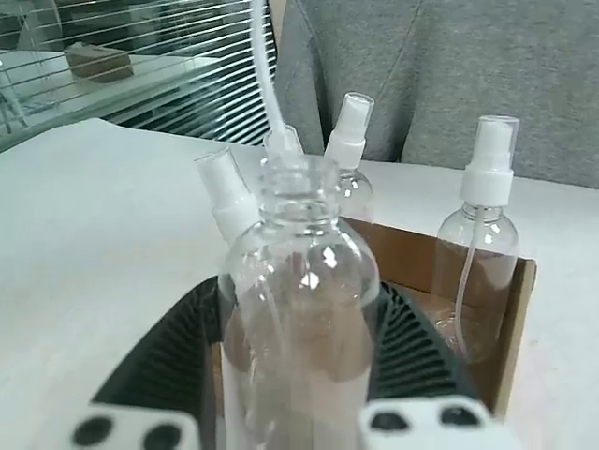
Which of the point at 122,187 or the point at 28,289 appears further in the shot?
the point at 122,187

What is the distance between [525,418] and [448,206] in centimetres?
23.2

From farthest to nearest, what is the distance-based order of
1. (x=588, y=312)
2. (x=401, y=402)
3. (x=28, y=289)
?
(x=28, y=289)
(x=588, y=312)
(x=401, y=402)

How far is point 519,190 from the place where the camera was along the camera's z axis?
0.448m

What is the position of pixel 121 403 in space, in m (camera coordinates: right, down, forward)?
(-0.032, 0.034, 0.078)

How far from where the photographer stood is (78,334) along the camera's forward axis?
13.65 inches

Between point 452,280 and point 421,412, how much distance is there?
0.583 feet

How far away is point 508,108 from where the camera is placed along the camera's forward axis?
0.415 m

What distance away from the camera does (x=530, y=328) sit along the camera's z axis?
297 millimetres

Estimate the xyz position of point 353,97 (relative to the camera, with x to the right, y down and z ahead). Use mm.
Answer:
(36, -75, 261)

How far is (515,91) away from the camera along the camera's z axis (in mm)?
404

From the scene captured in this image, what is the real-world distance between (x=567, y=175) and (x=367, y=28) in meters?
0.250

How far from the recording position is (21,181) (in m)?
0.618

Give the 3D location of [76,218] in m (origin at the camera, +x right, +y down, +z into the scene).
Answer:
(-0.257, 0.000, 0.503)

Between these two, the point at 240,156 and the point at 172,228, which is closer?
the point at 172,228

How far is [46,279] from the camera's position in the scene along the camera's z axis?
41.0 cm

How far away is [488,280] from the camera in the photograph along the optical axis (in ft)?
0.759

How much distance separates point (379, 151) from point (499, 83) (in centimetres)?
15.0

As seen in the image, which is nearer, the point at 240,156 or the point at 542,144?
the point at 542,144

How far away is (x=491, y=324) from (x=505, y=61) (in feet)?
0.863

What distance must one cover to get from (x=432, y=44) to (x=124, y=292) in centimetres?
37.5

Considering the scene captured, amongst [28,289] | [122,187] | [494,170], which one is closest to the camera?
[494,170]

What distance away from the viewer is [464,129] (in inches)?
17.57
